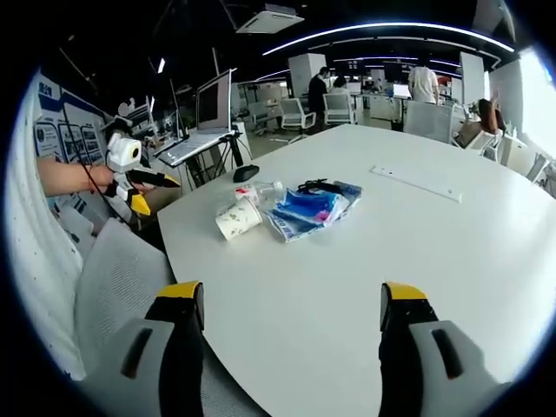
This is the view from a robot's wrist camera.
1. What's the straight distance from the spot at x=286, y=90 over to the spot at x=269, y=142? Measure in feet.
9.6 feet
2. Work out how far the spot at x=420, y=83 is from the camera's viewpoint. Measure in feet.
5.0 feet
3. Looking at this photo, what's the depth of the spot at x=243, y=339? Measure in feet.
0.6 feet
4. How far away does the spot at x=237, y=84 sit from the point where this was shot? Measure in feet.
15.8 feet
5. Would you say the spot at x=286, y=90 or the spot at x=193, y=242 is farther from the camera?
The spot at x=286, y=90
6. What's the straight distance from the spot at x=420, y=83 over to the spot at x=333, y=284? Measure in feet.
8.8 feet
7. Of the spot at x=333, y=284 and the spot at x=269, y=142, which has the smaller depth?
The spot at x=333, y=284
